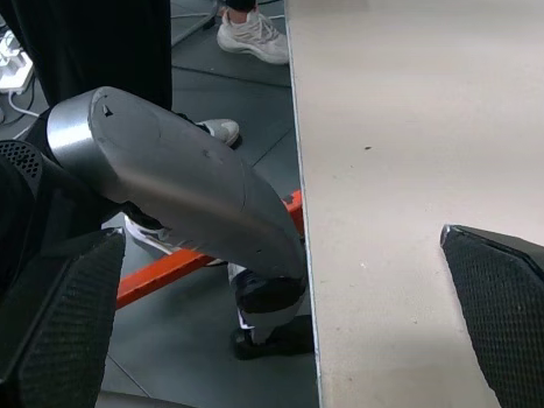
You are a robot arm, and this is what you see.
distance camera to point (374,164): 13 cm
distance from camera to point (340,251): 11 cm
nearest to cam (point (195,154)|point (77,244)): point (77,244)
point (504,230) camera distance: 11 cm
